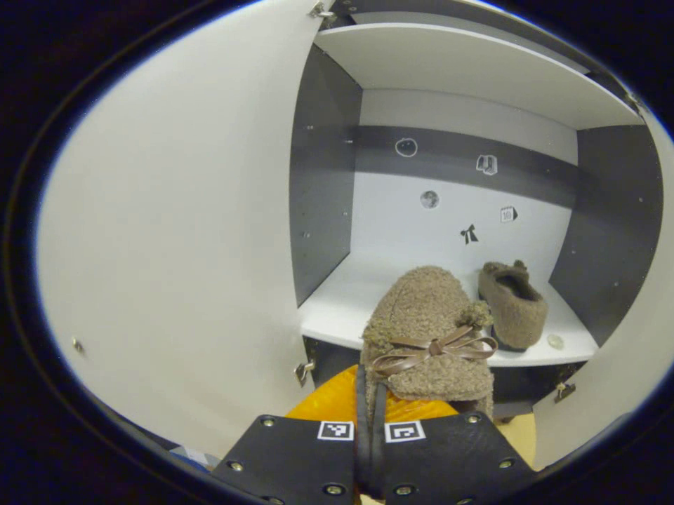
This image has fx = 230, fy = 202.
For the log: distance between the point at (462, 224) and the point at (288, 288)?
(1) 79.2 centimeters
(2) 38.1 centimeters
(2) 38.1 centimeters
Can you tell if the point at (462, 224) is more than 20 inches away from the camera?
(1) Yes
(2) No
(2) No
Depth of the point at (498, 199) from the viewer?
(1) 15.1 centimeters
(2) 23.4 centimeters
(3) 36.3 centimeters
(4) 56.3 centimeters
(3) 36.3 centimeters
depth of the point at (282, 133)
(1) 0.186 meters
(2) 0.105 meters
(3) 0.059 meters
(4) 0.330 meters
(1) 0.186 meters
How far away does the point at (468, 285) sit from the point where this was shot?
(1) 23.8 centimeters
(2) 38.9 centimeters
(2) 38.9 centimeters
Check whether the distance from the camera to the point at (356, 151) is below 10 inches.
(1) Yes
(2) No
(2) No
